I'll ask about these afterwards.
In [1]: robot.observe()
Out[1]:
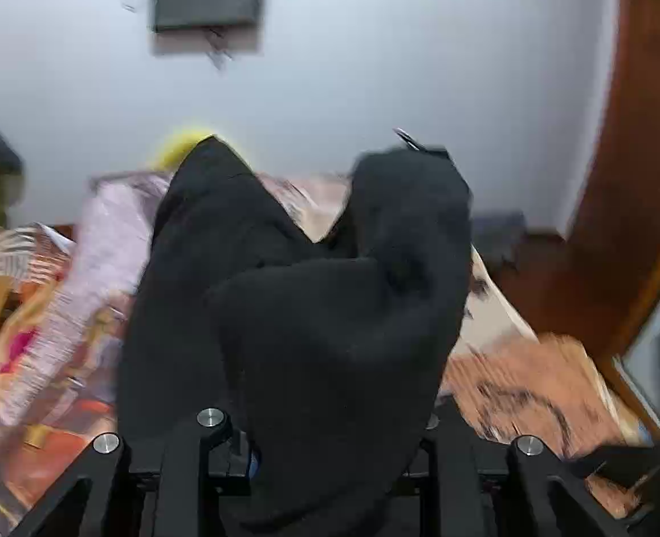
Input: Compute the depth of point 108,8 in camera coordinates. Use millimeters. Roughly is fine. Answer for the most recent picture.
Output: 839 mm.
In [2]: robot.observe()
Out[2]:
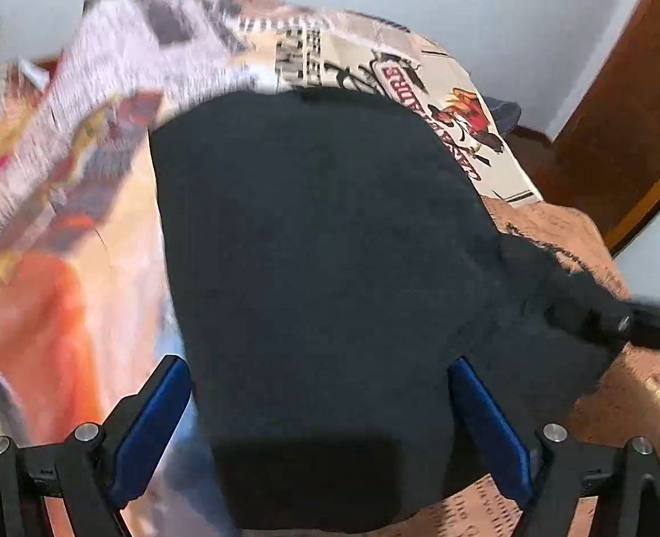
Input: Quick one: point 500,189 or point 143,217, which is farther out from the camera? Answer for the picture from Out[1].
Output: Point 500,189.
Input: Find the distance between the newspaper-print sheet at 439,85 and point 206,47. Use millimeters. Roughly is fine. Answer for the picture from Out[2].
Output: 419 mm.
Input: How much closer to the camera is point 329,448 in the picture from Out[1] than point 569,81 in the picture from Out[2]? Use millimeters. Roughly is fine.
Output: 1476 mm.
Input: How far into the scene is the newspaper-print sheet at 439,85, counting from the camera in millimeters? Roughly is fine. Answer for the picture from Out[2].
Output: 571 mm.
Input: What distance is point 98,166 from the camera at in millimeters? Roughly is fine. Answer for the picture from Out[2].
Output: 290 mm.
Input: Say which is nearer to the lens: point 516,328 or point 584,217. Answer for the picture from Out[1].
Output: Point 516,328.
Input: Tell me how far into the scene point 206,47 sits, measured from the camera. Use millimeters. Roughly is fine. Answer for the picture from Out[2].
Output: 411 mm.
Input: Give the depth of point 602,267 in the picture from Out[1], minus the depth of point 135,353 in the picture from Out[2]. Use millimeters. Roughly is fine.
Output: 1448 mm.
